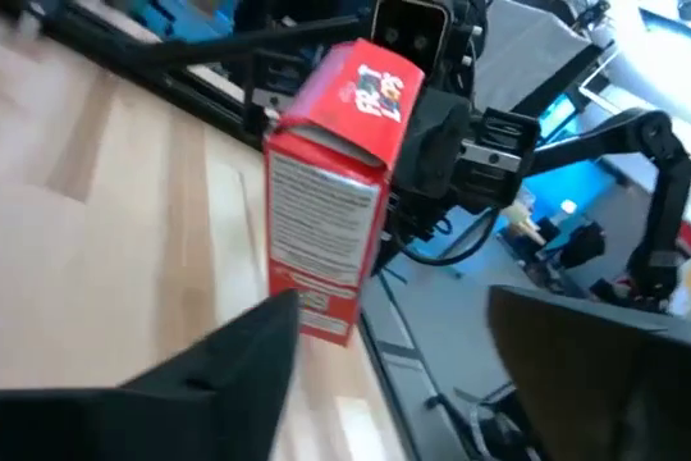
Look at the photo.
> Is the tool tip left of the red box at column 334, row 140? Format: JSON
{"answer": false}
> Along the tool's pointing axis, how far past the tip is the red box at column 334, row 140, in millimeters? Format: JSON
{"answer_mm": 37}
